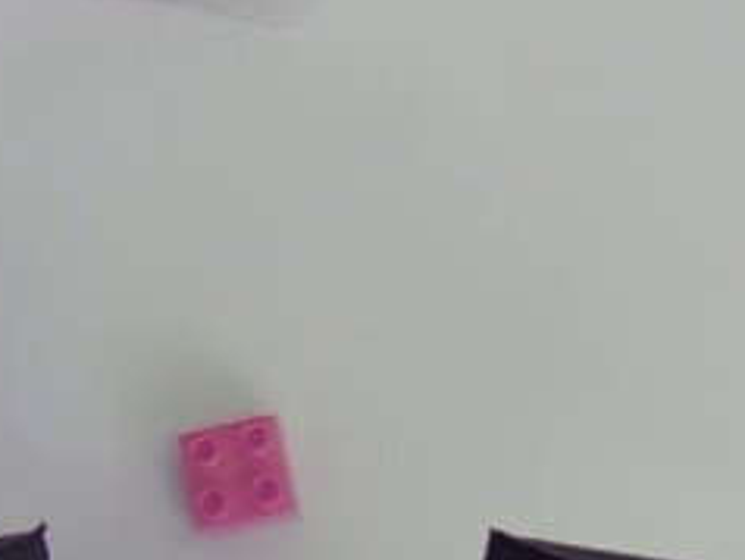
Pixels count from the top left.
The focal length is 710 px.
Width-wise, the brick comes in at 3.1 cm.
